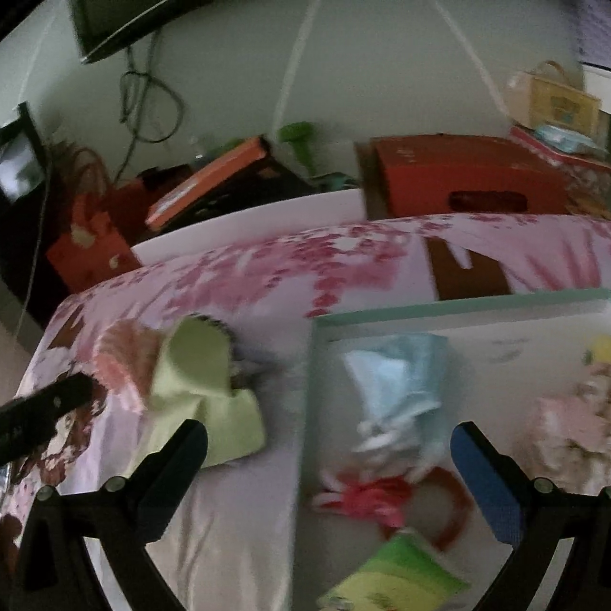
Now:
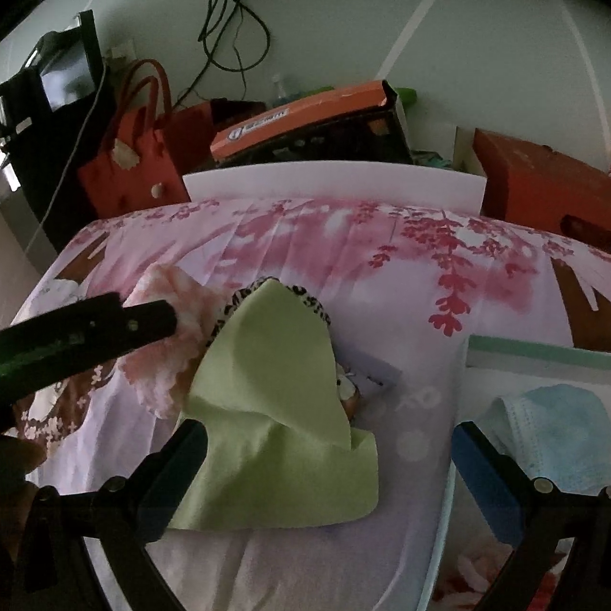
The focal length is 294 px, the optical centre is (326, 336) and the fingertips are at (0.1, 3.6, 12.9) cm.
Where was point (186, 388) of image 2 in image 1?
[148, 392]
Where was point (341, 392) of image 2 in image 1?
[232, 371]
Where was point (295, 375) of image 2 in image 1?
[202, 367]
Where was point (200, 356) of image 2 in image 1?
[155, 373]
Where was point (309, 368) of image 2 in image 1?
[213, 363]
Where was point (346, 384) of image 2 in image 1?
[236, 367]
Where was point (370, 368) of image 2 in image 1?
[258, 356]
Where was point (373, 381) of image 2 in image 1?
[257, 363]
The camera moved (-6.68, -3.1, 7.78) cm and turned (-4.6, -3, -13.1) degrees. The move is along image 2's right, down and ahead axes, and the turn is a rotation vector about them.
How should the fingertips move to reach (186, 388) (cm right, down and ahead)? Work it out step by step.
In image 1: (148, 392)
Lens distortion: large, but it mostly cancels out here
Corrected for the turn = (148, 392) rotated by (4.6, 3, 13.1) degrees = (164, 328)
Shift in y = 328 − 388 = -60 px
Pixels from centre = 328 − 336 = -8 px
Depth = (focal length × move down − pixels from centre × move ahead) ÷ shift = (294 × (-3.1) − (-8) × 7.78) ÷ (-60) = (-911.4 − (-62.24)) ÷ (-60) = -849.16 ÷ (-60) = 14.2 cm
Right of the camera ≈ -7.5 cm
Down from the camera ≈ 2.8 cm
From the fingertips = (right, down, depth) − fingertips = (-7.5, 2.8, 14.2) − (0.1, 3.6, 12.9) = (-7.6, -0.8, 1.3) cm
Between the fingers? no
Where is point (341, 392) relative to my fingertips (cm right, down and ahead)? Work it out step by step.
In image 1: (232, 371)
Lens distortion: small
Corrected for the turn = (232, 371) rotated by (4.6, 3, 13.1) degrees = (246, 327)
Shift in x = 246 − 341 = -95 px
Pixels from centre = 246 − 326 = -80 px
Depth = (focal length × move right − pixels from centre × move ahead) ÷ shift = (294 × (-6.68) − (-80) × 7.78) ÷ (-95) = (-1963.92 − (-622.4)) ÷ (-95) = -1341.52 ÷ (-95) = 14.1 cm
Right of the camera = (x − centre x) × depth ÷ focal length = (341 − 326) × 14.1 ÷ 294 = 0.7 cm
Down from the camera = (y − centre y) × depth ÷ focal length = (392 − 336) × 14.1 ÷ 294 = 2.7 cm
From the fingertips = (right, down, depth) − fingertips = (0.7, 2.7, 14.1) − (0.1, 3.6, 12.9) = (0.6, -0.9, 1.2) cm
Between the fingers? maybe
